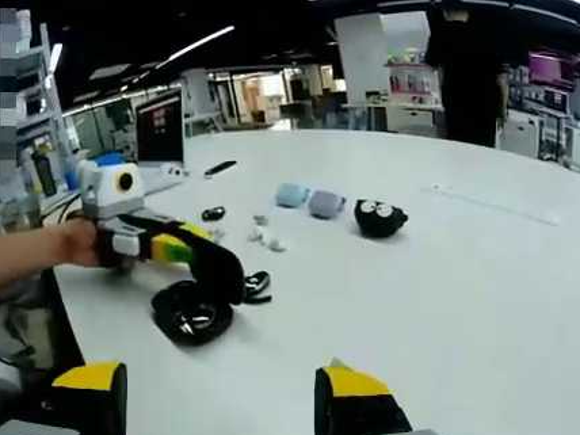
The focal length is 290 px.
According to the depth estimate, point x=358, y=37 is 170.5 inches from the camera.
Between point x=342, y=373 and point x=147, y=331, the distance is 8.6 inches.
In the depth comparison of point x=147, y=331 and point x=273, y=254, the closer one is point x=147, y=331.
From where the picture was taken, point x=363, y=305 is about 10.2 inches away.
